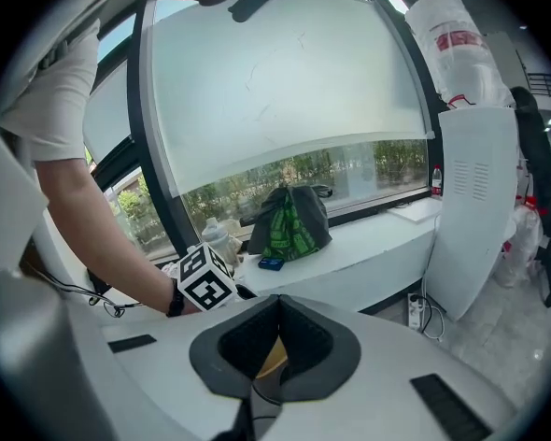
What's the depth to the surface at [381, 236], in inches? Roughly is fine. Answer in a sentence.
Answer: The surface at [381, 236] lies at roughly 20 in from the camera.
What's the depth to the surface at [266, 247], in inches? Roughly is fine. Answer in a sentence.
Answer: The surface at [266, 247] lies at roughly 21 in from the camera.
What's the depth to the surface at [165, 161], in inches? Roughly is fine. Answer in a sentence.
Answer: The surface at [165, 161] lies at roughly 23 in from the camera.
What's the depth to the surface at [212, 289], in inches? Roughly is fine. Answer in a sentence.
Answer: The surface at [212, 289] lies at roughly 7 in from the camera.
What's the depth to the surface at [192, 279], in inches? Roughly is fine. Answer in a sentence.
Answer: The surface at [192, 279] lies at roughly 7 in from the camera.
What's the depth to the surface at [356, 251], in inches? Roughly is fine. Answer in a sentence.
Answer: The surface at [356, 251] lies at roughly 18 in from the camera.
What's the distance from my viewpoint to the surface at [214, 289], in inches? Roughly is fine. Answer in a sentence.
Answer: The range from the camera to the surface at [214, 289] is 8 in.
